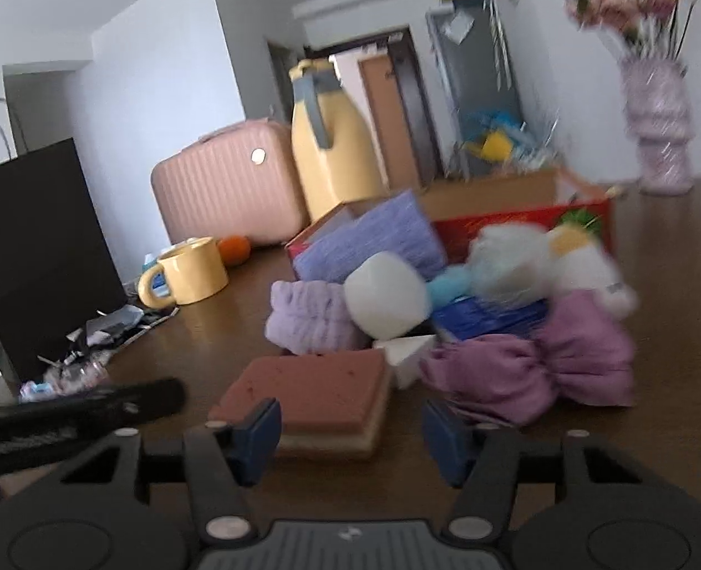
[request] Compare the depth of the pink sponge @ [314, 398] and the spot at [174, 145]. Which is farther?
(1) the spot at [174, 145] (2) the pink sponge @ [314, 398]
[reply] (1)
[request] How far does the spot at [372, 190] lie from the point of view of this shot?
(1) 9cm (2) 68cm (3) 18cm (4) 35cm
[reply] (2)
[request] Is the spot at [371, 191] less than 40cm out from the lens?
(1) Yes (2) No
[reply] (2)
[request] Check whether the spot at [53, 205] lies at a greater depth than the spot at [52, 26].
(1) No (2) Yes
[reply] (1)
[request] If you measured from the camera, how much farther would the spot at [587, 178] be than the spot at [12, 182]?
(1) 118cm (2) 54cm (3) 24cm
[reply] (1)
